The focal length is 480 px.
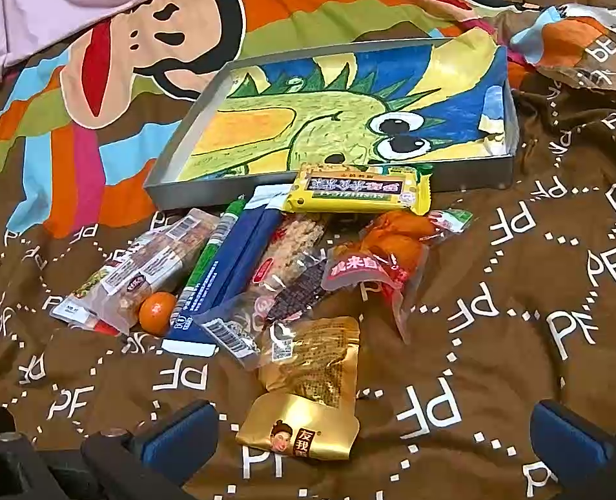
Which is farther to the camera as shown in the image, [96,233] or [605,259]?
[96,233]

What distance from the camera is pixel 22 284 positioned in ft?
1.304

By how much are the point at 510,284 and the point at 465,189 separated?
0.457ft

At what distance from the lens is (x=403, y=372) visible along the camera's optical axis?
24.9cm

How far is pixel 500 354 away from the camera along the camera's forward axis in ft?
0.767

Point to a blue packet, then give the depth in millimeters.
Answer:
[219, 282], 345 millimeters

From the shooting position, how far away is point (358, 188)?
36.5cm

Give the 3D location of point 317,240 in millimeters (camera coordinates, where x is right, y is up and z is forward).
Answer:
(7, 7, 378)

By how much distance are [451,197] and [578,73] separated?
0.171 metres

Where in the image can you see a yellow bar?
(359, 188)

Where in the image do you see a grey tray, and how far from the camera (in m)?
(162, 188), 0.478 m

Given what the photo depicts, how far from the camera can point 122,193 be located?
1.788ft

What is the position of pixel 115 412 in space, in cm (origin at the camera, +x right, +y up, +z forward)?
(-11.9, -9.5, 26.5)

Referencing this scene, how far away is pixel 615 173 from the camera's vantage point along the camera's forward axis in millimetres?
305

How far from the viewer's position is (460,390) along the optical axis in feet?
0.754

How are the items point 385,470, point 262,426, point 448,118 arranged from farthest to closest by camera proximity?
point 448,118 > point 262,426 > point 385,470

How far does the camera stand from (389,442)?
0.744ft

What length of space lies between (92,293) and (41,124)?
0.408 meters

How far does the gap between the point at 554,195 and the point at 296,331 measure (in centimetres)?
22.4

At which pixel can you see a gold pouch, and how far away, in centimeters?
(307, 397), 25.3 centimeters

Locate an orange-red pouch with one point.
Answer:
[387, 256]

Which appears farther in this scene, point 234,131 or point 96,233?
point 234,131
